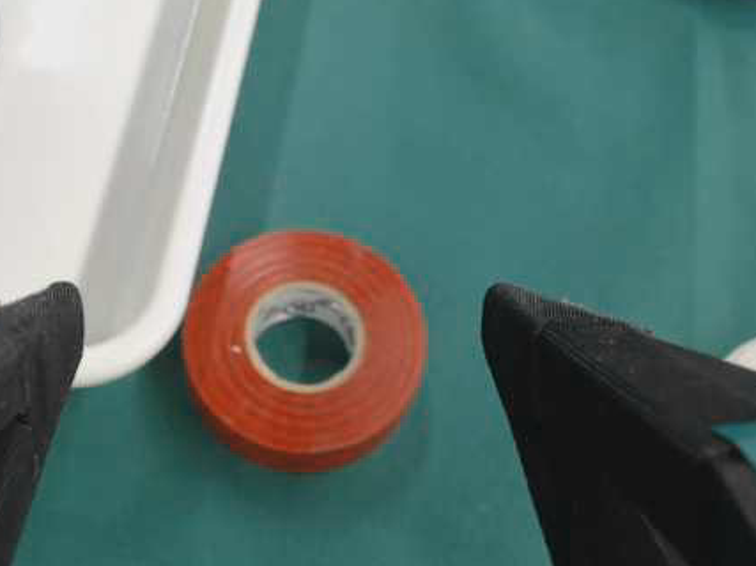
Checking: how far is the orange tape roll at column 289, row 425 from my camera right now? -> 328mm
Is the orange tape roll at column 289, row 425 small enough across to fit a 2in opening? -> Nope
